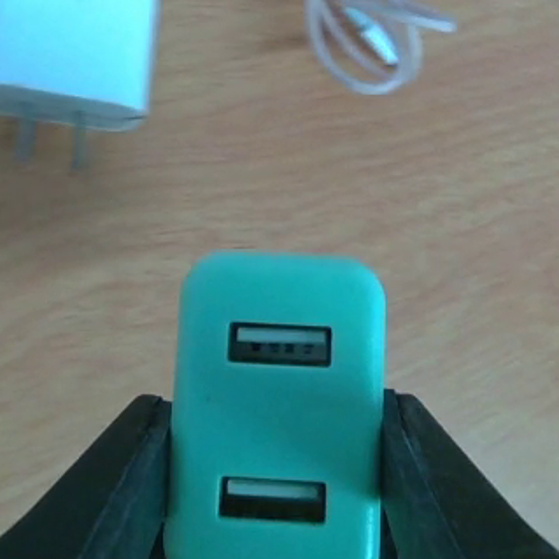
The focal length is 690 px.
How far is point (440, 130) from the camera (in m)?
0.23
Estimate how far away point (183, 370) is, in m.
0.08
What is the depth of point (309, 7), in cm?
20.1
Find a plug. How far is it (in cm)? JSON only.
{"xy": [62, 25], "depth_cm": 15.7}
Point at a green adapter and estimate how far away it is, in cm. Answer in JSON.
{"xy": [272, 516], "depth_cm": 8.0}
